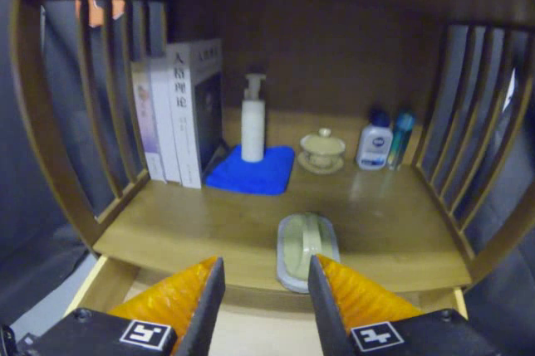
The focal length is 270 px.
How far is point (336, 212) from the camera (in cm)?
40.2
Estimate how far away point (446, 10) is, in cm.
27.3
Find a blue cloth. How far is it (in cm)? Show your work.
Pixel: (256, 178)
Endpoints: (214, 168), (291, 171)
Span in pixels = √((291 - 214)² + (171 - 168)²) = 77 px
Real span ≈ 14.0 cm
Depth = focal length × real span / span in pixels = 270 × 14.0 / 77 = 49.1 cm
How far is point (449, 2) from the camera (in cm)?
23.1
